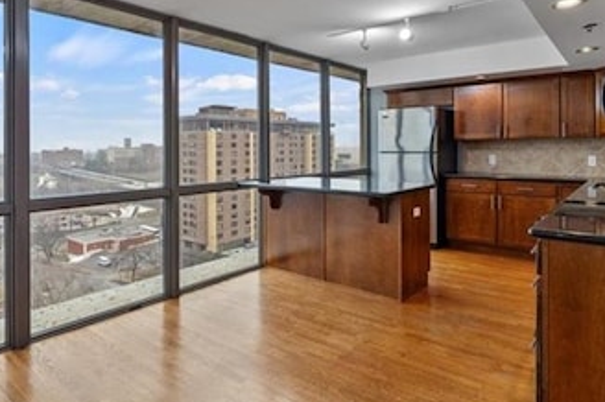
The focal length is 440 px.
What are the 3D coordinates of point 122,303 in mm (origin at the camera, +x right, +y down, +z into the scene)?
(-1447, 786, 3628)

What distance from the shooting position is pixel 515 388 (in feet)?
8.40

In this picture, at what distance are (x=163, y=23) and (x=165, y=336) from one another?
8.29 feet

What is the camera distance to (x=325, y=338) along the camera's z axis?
3140mm

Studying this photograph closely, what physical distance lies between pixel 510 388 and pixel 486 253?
3129mm

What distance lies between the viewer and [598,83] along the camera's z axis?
479 centimetres

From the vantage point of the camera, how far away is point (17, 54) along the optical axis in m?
2.76

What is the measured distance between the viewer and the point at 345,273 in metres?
4.22

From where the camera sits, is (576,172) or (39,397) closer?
(39,397)

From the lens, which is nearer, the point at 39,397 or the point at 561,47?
the point at 39,397

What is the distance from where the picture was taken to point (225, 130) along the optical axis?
4.41 metres

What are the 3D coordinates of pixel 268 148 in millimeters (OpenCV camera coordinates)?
(-388, -617, 4878)

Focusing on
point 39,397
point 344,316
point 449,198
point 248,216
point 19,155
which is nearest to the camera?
point 39,397

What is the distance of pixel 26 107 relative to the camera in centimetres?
286

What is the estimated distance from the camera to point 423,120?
5.55 metres

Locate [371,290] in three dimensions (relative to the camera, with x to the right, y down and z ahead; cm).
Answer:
(59, 74, 404)

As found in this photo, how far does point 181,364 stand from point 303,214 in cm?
207

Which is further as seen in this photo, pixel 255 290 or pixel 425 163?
pixel 425 163

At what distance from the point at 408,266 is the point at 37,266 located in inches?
113

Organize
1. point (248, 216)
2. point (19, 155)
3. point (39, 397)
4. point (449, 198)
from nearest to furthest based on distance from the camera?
point (39, 397), point (19, 155), point (248, 216), point (449, 198)

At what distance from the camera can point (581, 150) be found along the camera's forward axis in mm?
5370

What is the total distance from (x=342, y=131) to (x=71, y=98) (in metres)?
3.71

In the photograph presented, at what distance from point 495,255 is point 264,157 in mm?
2911
